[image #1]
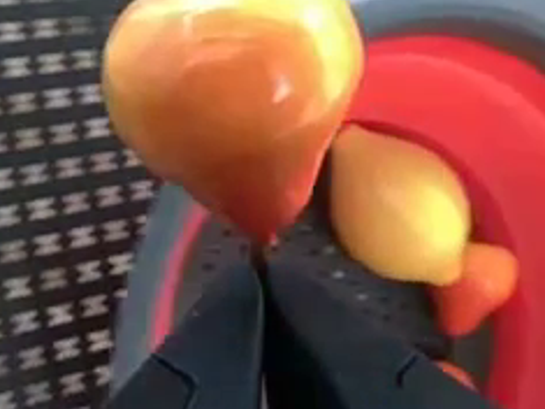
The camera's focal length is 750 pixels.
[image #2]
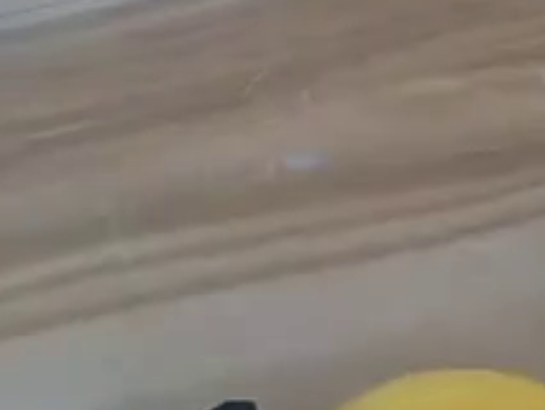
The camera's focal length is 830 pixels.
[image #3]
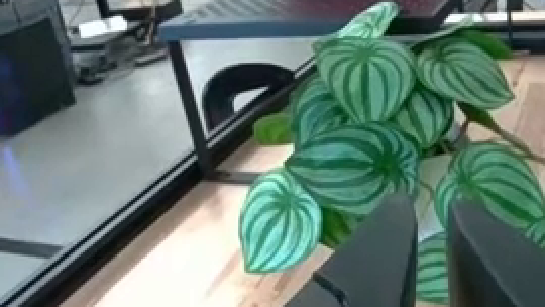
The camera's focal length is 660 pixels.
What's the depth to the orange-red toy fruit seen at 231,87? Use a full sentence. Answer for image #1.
The orange-red toy fruit seen at 231,87 sits 9.3 centimetres from the camera.

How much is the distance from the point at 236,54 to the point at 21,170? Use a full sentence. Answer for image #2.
The real-world distance between the point at 236,54 and the point at 21,170 is approximately 4.3 centimetres.

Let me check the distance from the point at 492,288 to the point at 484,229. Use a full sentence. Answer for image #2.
distance from the point at 492,288 to the point at 484,229 is roughly 1.0 centimetres

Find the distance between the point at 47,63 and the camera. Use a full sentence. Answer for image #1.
The z-distance from the camera to the point at 47,63 is 23.0 centimetres.

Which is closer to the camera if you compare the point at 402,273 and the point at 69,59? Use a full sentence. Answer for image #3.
Of the point at 402,273 and the point at 69,59, the shallower in depth is the point at 402,273.

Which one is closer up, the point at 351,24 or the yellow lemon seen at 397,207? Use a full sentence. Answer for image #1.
Measured from the camera, the closer of the point at 351,24 and the yellow lemon seen at 397,207 is the point at 351,24.

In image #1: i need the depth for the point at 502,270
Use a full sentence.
The distance from the camera to the point at 502,270 is 26.8 centimetres.

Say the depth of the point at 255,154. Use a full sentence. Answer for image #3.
The point at 255,154 is at a depth of 60.6 centimetres.

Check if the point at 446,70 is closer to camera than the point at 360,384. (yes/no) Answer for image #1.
no

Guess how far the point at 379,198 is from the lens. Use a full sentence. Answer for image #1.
Judging by eye, the point at 379,198 is 24.7 centimetres from the camera.

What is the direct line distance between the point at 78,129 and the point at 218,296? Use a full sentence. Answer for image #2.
Measured point to point, the point at 78,129 and the point at 218,296 are 4.2 centimetres apart.

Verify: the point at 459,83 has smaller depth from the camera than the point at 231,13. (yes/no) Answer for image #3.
yes

